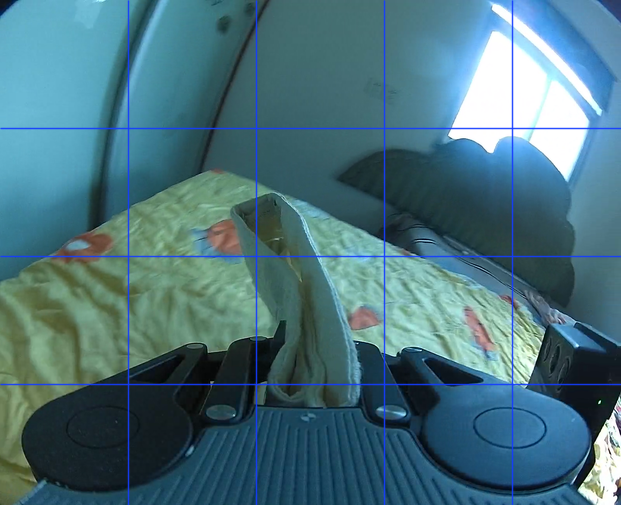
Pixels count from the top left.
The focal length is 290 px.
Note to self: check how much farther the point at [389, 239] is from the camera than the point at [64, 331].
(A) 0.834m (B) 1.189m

(B) 1.189m

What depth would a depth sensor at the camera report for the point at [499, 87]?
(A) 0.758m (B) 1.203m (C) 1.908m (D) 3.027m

(B) 1.203m

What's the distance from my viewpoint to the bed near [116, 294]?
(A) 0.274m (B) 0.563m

(A) 0.274m

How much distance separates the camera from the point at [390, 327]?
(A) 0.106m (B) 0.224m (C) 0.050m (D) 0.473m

(D) 0.473m

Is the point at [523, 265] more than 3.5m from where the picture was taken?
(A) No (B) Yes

(A) No

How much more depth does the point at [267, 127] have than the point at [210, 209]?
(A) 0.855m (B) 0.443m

(A) 0.855m

